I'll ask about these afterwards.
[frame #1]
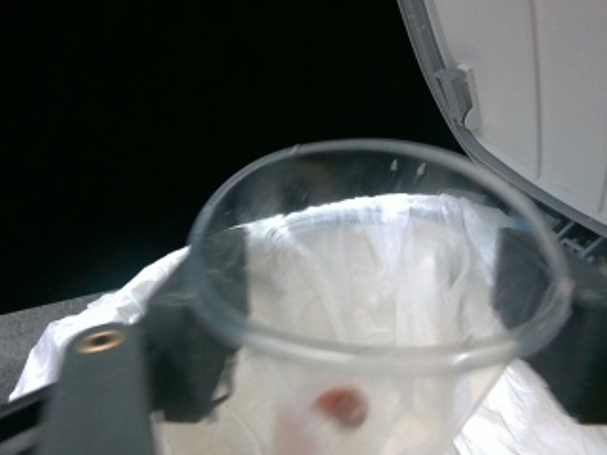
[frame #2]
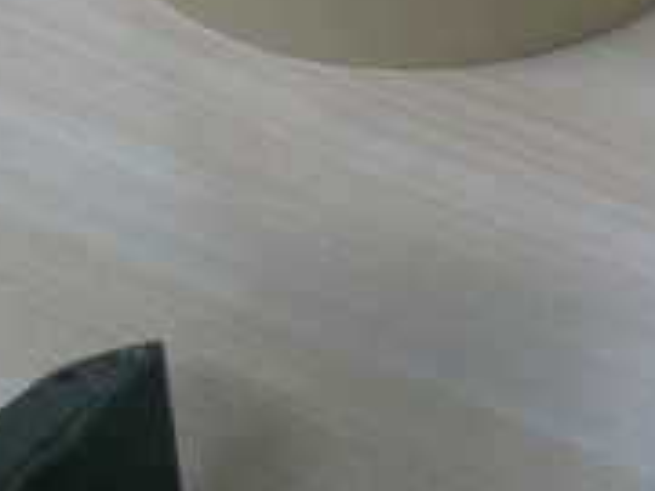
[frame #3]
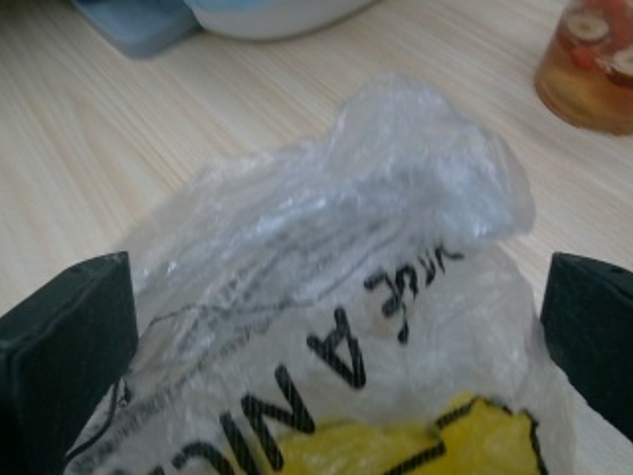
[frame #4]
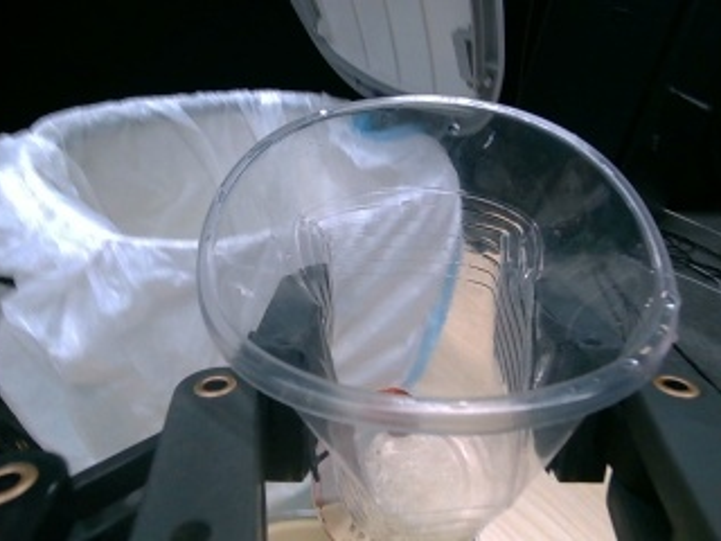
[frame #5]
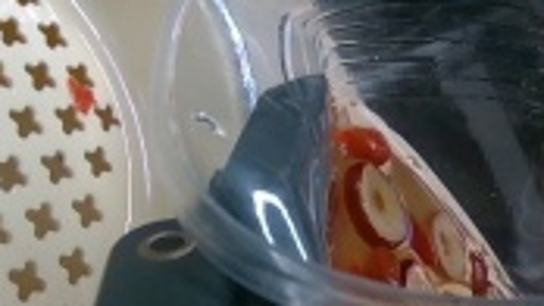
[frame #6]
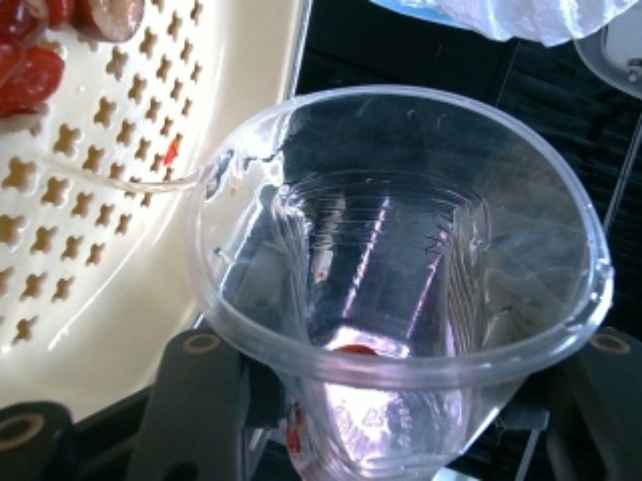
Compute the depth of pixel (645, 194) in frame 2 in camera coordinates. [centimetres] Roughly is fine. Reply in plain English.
Roughly 11 centimeters from the viewpoint.
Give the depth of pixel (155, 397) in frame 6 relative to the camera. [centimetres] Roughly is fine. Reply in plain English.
6 centimeters from the camera.
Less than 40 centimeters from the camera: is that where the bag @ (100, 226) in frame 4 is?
Yes.
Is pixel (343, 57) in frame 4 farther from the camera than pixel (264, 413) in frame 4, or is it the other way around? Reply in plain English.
Pixel (343, 57) in frame 4 is further.
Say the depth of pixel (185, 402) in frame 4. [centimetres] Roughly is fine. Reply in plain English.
Close to 7 centimeters.
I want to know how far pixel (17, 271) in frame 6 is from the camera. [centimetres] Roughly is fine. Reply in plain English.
Roughly 9 centimeters from the viewpoint.
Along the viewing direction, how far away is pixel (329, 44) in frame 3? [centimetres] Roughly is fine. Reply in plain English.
Maybe 20 centimeters.
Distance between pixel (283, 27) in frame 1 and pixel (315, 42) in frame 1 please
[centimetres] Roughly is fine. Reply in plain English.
Best guess: 6 centimeters.
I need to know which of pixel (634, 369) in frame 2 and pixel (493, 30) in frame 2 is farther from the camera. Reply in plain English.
Pixel (493, 30) in frame 2 is farther.
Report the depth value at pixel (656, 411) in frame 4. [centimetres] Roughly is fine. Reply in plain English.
Estimated at 6 centimeters.
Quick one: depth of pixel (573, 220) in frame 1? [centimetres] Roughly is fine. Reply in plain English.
The camera is 18 centimeters from pixel (573, 220) in frame 1.
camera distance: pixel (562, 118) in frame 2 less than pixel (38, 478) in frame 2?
No.
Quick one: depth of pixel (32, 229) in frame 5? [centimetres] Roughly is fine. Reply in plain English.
Its depth is about 14 centimeters.
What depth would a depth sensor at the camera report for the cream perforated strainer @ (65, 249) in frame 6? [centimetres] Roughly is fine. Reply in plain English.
It's roughly 11 centimeters from the lens.
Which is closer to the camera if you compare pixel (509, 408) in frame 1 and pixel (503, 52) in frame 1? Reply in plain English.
Pixel (503, 52) in frame 1 sits closer.
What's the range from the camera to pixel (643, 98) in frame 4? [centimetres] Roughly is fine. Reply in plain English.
Maybe 142 centimeters.
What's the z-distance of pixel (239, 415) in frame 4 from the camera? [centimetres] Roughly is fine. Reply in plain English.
Close to 7 centimeters.
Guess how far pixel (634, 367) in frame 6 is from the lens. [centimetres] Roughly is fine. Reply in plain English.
6 centimeters from the camera.
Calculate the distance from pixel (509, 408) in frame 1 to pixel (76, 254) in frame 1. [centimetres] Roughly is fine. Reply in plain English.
Roughly 99 centimeters.
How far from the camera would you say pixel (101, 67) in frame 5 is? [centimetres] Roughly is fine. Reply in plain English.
Around 17 centimeters.
